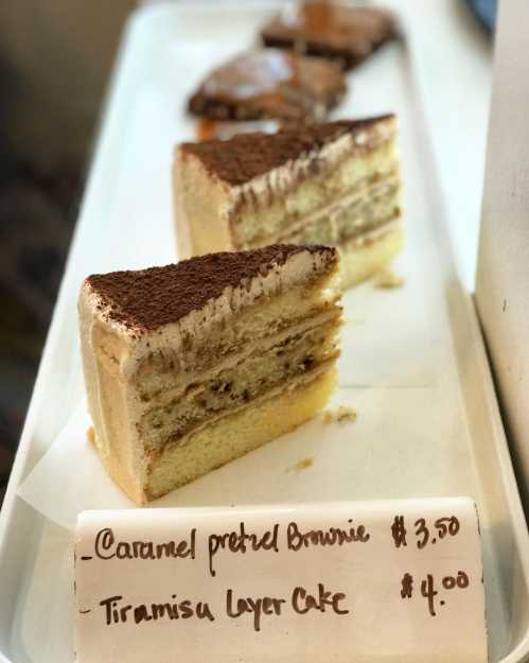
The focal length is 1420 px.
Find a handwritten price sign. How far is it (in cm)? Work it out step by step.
Location: (282, 585)
Opposite edges: (78, 588), (479, 581)
Span in pixels = sqrt((479 - 78)^2 + (588 - 581)^2) = 401 px
Real span: about 12.8 cm
Depth = focal length * real span / span in pixels = 1420 * 12.8 / 401 = 45.3 cm
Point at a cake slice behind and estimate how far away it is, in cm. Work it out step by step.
Location: (295, 192)
Opposite edges: (176, 194), (399, 192)
Span in pixels = sqrt((399 - 176)^2 + (194 - 192)^2) = 223 px
Real span: about 9.8 cm
Depth = focal length * real span / span in pixels = 1420 * 9.8 / 223 = 62.4 cm
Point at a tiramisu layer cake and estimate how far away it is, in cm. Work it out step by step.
Location: (207, 359)
Opposite edges: (94, 431), (336, 276)
Span in pixels = sqrt((336 - 94)^2 + (431 - 276)^2) = 287 px
Real span: about 10.5 cm
Depth = focal length * real span / span in pixels = 1420 * 10.5 / 287 = 52.0 cm
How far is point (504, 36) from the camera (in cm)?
51.8
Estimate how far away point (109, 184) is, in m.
0.71
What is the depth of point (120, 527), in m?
0.46
